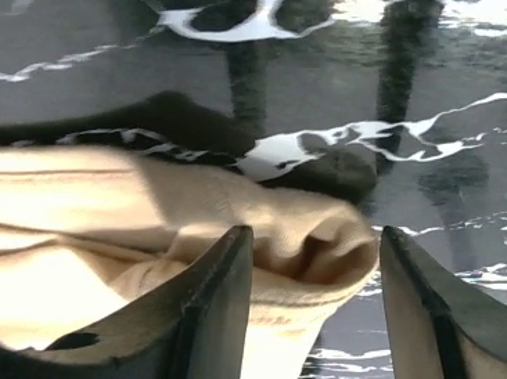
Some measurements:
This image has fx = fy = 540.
- How far forward until the jaws are level with the tan cloth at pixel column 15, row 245?
[A] 0.4 in [B] 1.0 in
- A
- Determine if the tan cloth is positioned left of the end effector.
[A] Yes [B] No
- A
